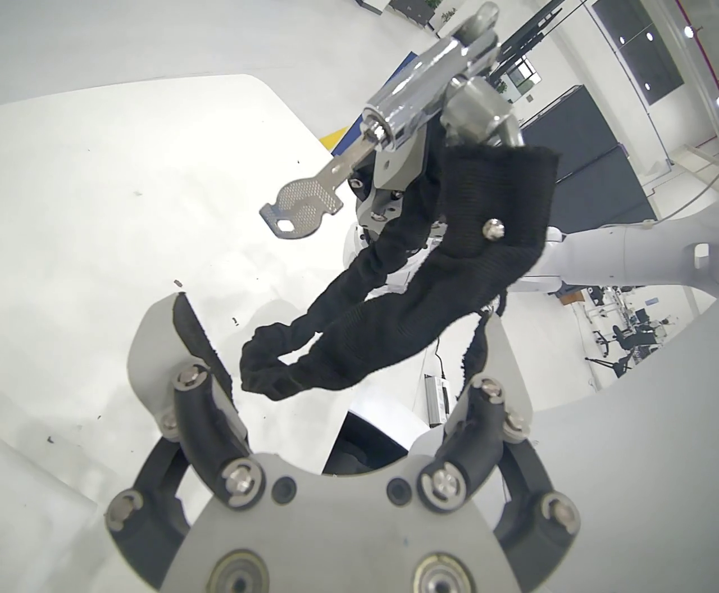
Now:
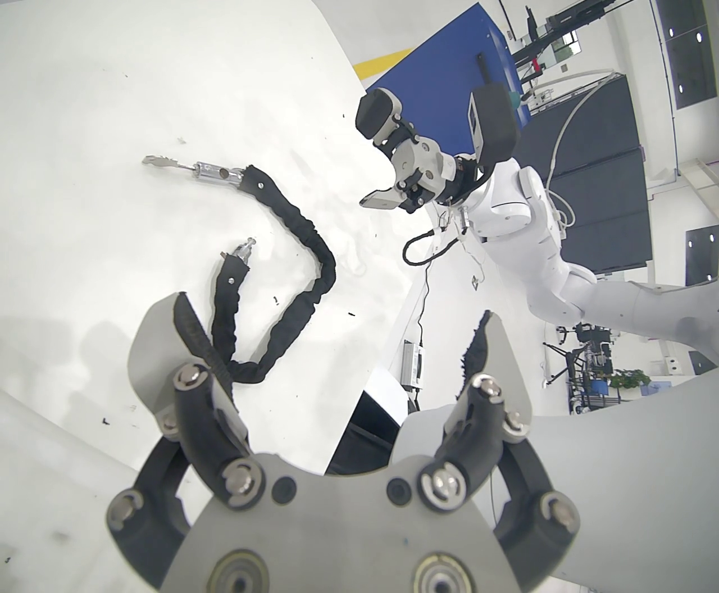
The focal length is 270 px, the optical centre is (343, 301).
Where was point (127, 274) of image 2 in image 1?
[78, 304]
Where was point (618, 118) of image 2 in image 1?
[588, 124]
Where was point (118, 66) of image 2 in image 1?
[81, 144]
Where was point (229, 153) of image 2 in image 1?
[182, 199]
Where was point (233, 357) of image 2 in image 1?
hidden
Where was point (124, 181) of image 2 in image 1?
[81, 228]
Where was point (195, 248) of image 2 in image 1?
[147, 279]
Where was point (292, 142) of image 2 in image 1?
[246, 186]
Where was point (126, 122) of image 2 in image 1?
[86, 184]
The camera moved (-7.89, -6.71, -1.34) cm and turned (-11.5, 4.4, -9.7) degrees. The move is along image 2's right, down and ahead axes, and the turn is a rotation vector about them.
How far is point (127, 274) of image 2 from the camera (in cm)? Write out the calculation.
Match in image 1: (78, 304)
Lens distortion: too large to triangulate
Estimated depth ~ 23.8 cm
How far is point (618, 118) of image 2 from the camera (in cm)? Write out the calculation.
Match in image 1: (588, 124)
Lens distortion: too large to triangulate
Estimated depth ~ 266.2 cm
